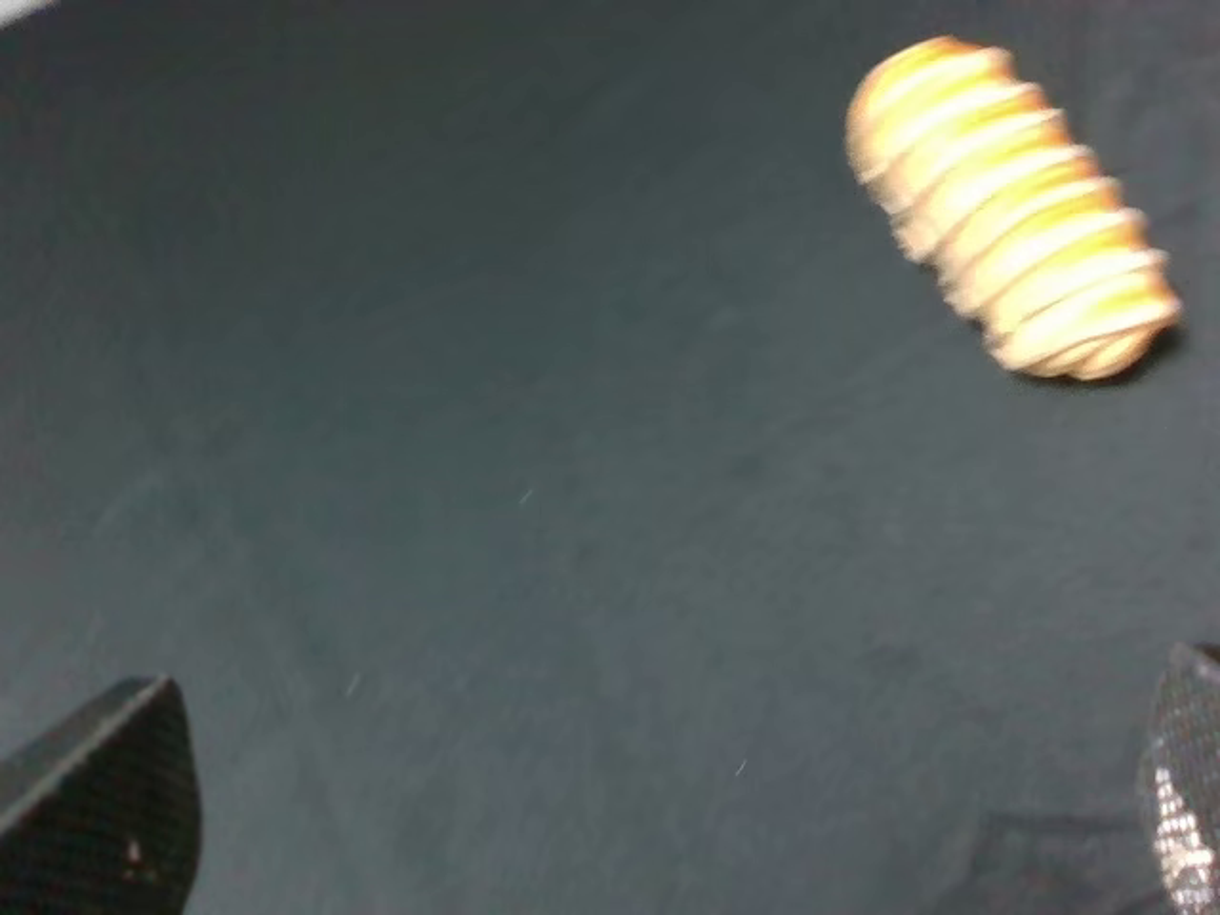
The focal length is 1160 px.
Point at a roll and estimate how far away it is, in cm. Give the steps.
Location: (1013, 210)
Opposite edges: (885, 61), (1129, 364)
Apparent size = sqrt((1129 - 885)**2 + (364 - 61)**2) = 389 px
Physical size ~ 14.3 cm
Depth = focal length * physical size / apparent size = 1160 * 14.3 / 389 = 42.6 cm
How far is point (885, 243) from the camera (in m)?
0.459
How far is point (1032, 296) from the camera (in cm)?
40.7
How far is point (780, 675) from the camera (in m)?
0.400
